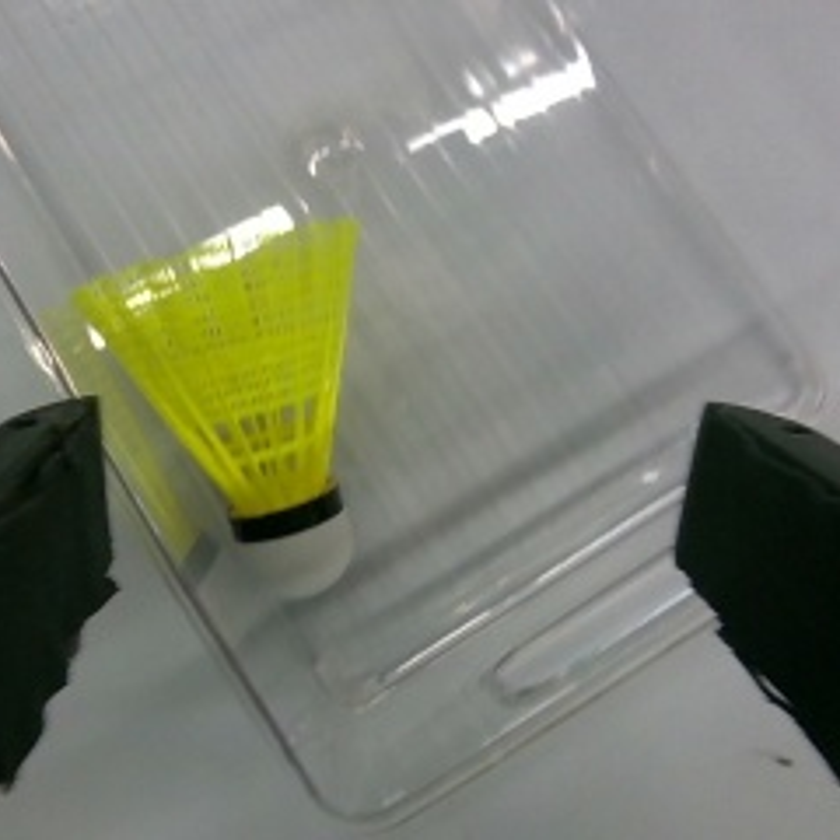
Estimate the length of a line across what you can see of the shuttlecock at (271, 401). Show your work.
Physical size ≈ 9.5 cm
Opposite edges: (206, 239), (340, 573)
Apparent size = √((340 − 206)² + (573 − 239)²) = 360 px
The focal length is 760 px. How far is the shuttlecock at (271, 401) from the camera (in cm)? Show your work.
Depth = focal length × physical size / apparent size = 760 × 9.5 / 360 = 20.1 cm
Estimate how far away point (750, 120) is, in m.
0.21
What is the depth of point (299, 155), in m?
0.21
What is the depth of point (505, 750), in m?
0.19
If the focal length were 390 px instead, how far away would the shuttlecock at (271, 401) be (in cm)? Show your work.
Depth = focal length × physical size / apparent size = 390 × 9.5 / 360 = 10.3 cm
